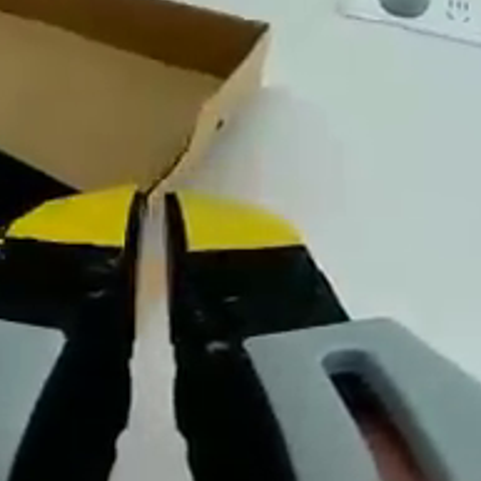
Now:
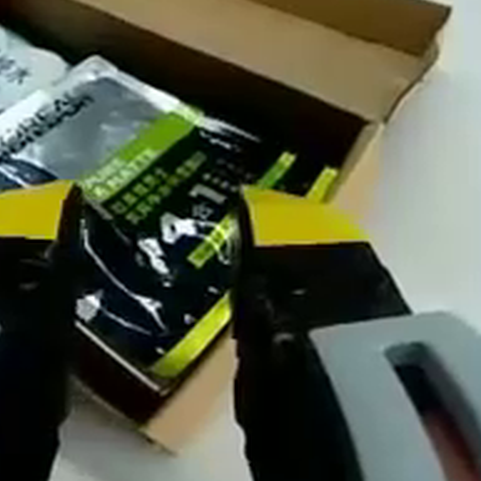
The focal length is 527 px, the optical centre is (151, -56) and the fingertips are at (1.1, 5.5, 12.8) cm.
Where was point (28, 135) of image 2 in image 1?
out of view
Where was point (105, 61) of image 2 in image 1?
out of view
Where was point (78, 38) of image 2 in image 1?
out of view
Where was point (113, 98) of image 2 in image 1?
out of view
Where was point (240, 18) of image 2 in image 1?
[41, 53]
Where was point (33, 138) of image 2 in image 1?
out of view
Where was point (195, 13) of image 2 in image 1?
out of view
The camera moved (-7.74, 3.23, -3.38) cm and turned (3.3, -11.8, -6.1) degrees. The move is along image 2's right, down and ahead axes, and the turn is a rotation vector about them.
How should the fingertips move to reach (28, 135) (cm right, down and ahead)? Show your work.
Match in image 1: out of view, so can't triangulate
Estimated depth ≈ 24.7 cm
Right of the camera ≈ -6.2 cm
Down from the camera ≈ 9.6 cm
Offset = (right, down, depth) − fingertips = (-6.2, 9.6, 24.7) − (1.1, 5.5, 12.8) = (-7.3, 4.1, 11.9) cm
If I closed now, would that point be between the fingertips? no
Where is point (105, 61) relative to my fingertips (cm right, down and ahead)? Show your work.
Match in image 1: out of view, so can't triangulate
Estimated depth ≈ 29.9 cm
Right of the camera ≈ -2.7 cm
Down from the camera ≈ 6.8 cm
Offset = (right, down, depth) − fingertips = (-2.7, 6.8, 29.9) − (1.1, 5.5, 12.8) = (-3.8, 1.3, 17.1) cm
If I closed now, would that point be between the fingertips? no
